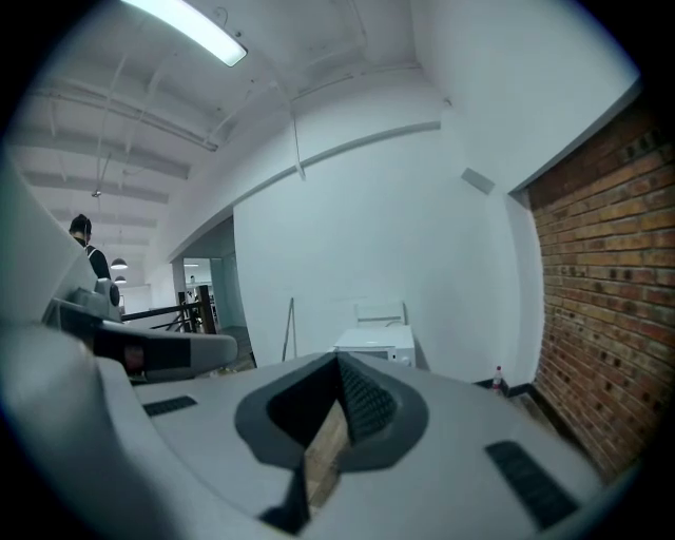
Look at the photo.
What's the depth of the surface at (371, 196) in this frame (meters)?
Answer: 1.092 meters
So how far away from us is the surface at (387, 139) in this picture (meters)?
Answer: 1.022 meters
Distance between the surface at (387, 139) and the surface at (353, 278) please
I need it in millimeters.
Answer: 1146 millimeters
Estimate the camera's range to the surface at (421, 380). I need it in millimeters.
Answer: 63 millimeters
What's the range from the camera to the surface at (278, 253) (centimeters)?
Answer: 140.6 centimeters
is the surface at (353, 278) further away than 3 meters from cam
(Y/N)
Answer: N
